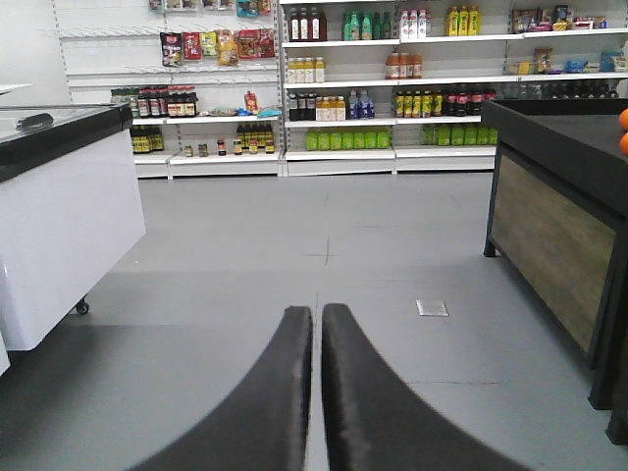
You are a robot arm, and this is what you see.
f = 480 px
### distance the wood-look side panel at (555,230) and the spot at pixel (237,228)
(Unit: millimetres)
About 1766 mm

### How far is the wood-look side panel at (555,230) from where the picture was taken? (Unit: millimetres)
About 1625 mm

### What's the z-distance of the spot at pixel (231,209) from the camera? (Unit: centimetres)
About 320.7 cm

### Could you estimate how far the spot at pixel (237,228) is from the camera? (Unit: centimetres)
About 287.4 cm

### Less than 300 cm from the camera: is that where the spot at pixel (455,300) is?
Yes

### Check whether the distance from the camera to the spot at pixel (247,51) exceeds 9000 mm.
No

